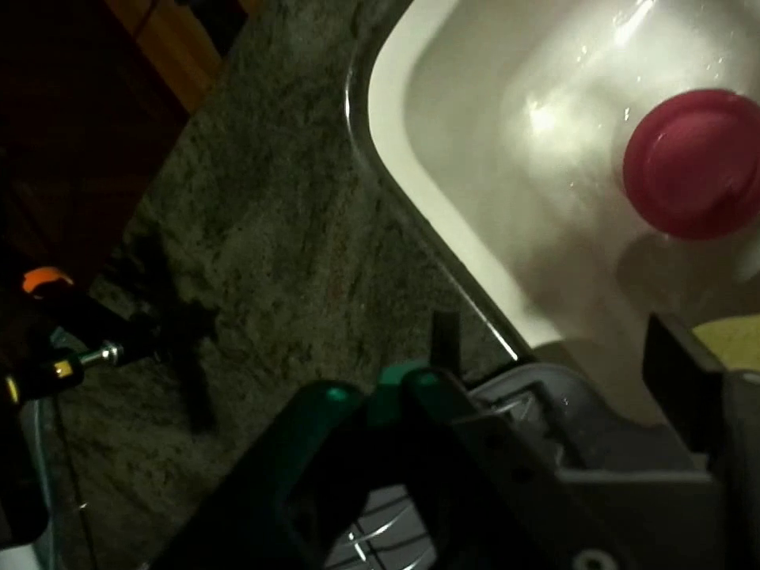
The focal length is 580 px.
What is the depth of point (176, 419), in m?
0.58
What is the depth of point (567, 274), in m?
0.49
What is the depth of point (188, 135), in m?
0.48
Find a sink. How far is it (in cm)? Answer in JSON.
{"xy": [457, 131], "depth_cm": 47.9}
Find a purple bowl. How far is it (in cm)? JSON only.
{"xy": [702, 162], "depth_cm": 49.3}
